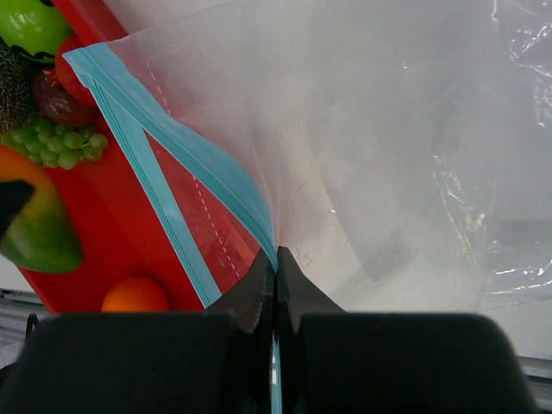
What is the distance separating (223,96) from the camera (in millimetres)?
315

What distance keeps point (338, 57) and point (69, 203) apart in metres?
0.385

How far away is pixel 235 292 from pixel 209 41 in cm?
28.3

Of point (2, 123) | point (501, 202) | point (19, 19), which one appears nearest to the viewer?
point (501, 202)

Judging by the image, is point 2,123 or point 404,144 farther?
point 2,123

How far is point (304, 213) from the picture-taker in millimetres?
315

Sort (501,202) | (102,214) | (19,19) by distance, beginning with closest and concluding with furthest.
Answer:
1. (501,202)
2. (19,19)
3. (102,214)

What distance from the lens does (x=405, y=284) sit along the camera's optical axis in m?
0.301

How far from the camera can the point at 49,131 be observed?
1.222 ft

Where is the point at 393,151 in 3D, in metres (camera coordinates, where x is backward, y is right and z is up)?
(-0.275, 0.093, 0.048)

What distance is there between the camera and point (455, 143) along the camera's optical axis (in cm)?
25.4

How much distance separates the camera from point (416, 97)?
25.6cm

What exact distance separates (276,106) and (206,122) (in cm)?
6.9

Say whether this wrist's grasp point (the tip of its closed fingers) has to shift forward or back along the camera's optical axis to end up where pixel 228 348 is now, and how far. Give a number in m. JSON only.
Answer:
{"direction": "back", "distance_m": 0.112}

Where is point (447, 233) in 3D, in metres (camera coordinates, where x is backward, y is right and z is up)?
(-0.276, 0.138, -0.019)

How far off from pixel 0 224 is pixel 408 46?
1.035 ft

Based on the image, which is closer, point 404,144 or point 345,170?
point 404,144

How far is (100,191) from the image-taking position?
0.412m

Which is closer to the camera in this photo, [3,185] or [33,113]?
[3,185]

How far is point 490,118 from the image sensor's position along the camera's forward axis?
0.241m

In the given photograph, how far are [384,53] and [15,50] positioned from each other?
1.090 ft

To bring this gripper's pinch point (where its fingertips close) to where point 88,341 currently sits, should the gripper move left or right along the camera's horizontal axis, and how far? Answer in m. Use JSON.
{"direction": "left", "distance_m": 0.017}

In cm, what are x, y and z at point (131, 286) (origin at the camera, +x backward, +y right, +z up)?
(-38.7, -17.0, -8.7)

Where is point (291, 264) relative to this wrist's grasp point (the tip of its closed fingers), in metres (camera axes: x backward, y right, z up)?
(0.030, 0.006, 0.000)

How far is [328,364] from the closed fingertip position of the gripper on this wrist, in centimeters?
11.8

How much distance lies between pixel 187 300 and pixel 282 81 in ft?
0.885

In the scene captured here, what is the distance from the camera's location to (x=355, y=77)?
269 mm
